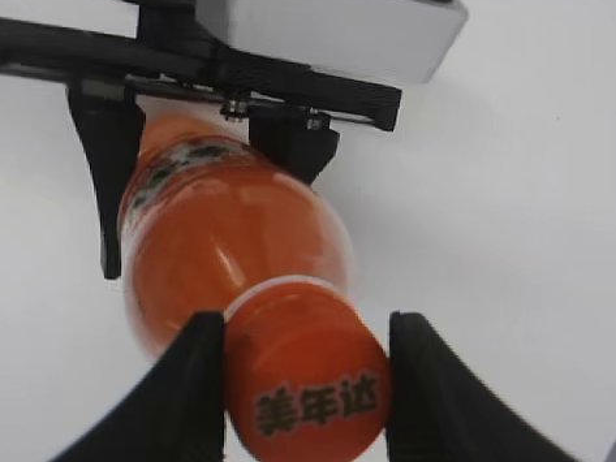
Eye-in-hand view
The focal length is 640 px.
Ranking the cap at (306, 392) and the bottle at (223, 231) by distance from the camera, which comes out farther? bottle
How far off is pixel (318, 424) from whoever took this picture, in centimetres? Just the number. 10.9
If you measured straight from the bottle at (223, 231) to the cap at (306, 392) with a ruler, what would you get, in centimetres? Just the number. 5.1
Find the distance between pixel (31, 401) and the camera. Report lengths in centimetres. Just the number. 33.7
